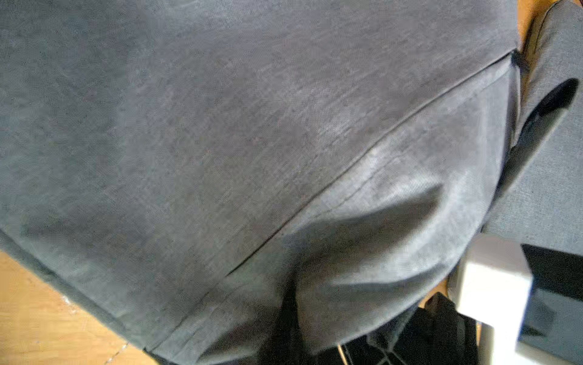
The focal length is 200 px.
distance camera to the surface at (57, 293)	0.109 m
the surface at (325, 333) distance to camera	0.068 m
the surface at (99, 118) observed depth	0.091 m
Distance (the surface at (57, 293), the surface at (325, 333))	0.143 m
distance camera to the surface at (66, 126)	0.087 m
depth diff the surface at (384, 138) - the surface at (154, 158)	-0.023 m
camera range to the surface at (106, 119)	0.092 m
